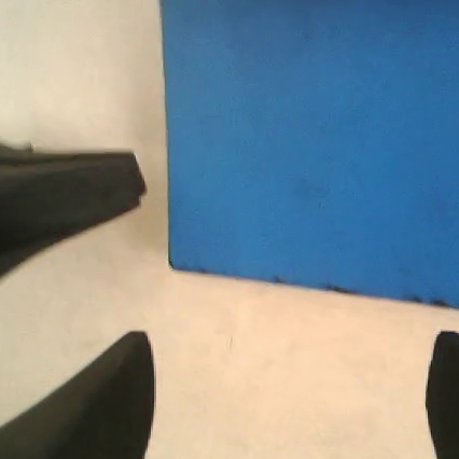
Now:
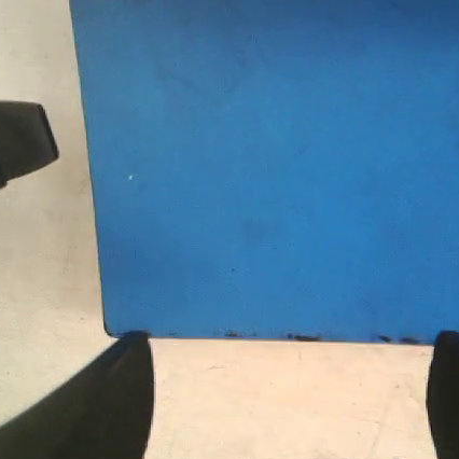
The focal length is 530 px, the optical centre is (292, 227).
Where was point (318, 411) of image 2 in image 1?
hidden
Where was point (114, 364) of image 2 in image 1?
on the gripper
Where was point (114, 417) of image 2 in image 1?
on the gripper
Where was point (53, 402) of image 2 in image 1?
on the gripper
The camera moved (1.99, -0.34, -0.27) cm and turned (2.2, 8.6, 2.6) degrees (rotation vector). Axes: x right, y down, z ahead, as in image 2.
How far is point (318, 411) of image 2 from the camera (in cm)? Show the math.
In image 1: hidden, so can't triangulate
Depth by eye: about 19.9 cm
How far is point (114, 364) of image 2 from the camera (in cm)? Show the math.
In image 1: it moves with the camera, so can't triangulate
Depth by eye: about 9.9 cm
